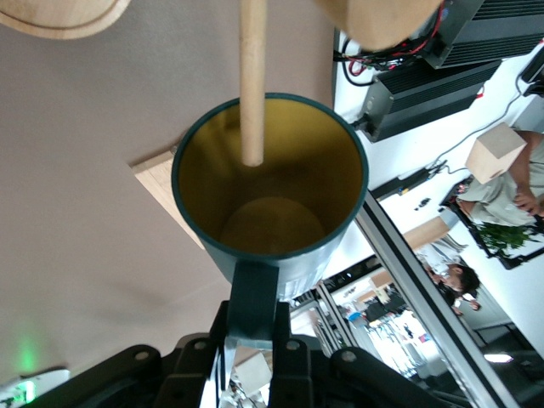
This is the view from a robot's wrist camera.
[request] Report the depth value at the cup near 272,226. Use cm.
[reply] 20.3 cm
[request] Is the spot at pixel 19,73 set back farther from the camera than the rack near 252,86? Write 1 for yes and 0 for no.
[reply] 1
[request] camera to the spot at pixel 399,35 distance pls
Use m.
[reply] 0.087 m
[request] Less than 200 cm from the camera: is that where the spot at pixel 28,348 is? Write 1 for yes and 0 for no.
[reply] 1
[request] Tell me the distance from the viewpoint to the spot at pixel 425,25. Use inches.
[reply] 20.3 in
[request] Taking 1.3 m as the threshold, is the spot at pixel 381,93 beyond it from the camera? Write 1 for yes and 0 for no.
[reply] 0
